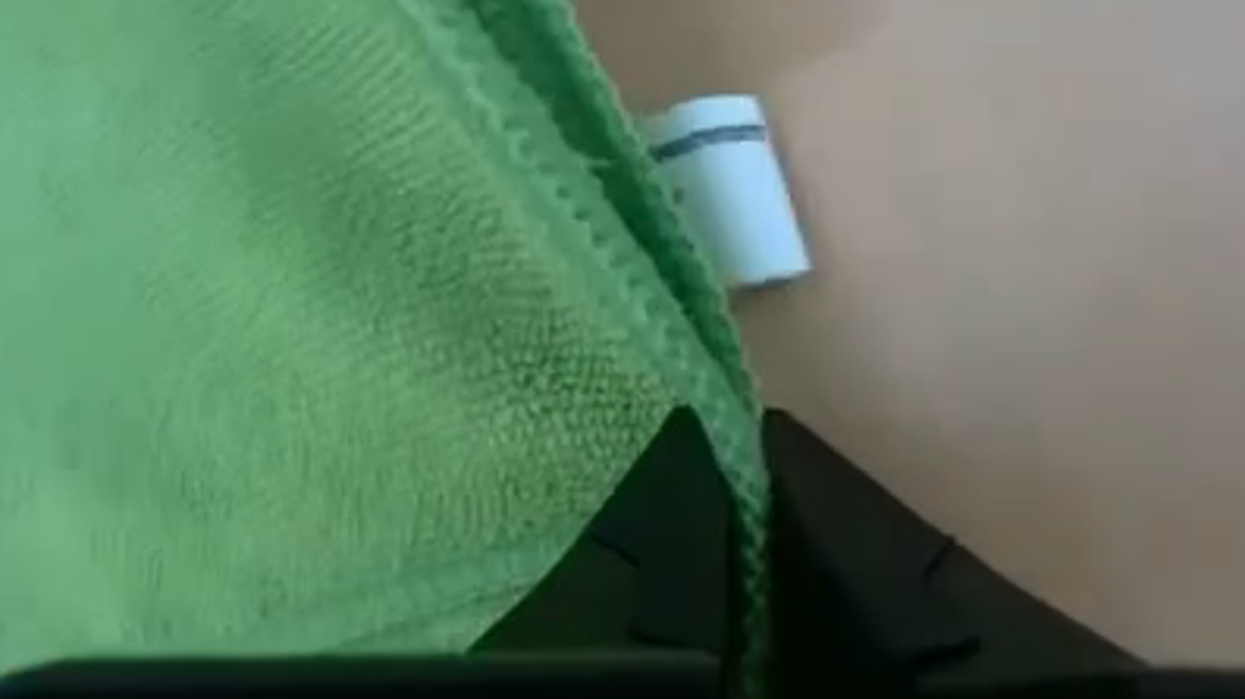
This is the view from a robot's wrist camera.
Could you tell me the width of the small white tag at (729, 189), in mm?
11 mm

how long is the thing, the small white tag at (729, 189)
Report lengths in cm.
2.2 cm

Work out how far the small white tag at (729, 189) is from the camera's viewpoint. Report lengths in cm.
10.9 cm

